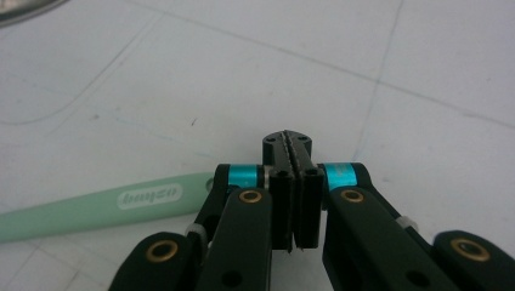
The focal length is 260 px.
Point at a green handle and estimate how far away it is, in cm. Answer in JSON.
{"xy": [91, 210], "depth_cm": 10.2}
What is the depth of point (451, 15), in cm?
15.7
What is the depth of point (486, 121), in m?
0.12
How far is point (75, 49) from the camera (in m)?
0.14
